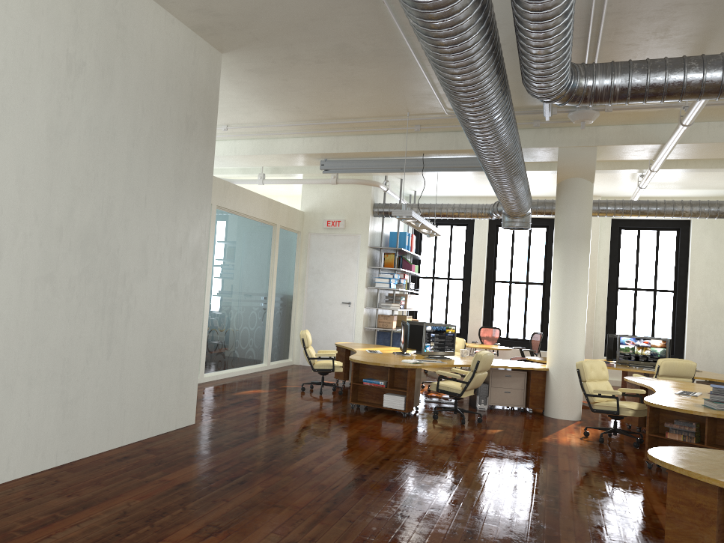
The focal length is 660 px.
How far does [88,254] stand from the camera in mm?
5554

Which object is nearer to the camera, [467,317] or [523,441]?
[523,441]

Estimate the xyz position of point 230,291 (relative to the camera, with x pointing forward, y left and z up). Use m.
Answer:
(12.00, 2.38, -0.37)

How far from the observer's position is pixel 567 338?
11004 millimetres

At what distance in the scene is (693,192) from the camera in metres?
16.2

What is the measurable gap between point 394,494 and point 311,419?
3.13 meters

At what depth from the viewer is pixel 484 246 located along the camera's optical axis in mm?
17984

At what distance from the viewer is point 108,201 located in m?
5.79

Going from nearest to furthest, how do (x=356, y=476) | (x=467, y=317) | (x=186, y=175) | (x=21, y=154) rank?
(x=21, y=154) < (x=356, y=476) < (x=186, y=175) < (x=467, y=317)

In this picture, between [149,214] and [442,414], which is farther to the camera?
[442,414]

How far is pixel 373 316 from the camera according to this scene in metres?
15.8

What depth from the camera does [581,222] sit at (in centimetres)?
1108

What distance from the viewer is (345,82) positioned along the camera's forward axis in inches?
348

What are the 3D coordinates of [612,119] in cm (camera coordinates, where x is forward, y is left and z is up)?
(1042, -351, 218)

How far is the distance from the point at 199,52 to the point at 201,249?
2248 millimetres

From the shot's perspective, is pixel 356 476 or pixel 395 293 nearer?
pixel 356 476

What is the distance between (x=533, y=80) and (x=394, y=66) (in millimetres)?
3057

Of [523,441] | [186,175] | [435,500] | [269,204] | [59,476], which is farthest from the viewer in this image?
[269,204]

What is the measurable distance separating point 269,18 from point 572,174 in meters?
6.02

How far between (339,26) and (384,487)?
4588 millimetres

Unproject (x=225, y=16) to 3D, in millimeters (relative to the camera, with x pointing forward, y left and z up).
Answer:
(6727, 1394, 2649)

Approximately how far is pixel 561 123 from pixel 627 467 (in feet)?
16.8

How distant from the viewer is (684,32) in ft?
23.7
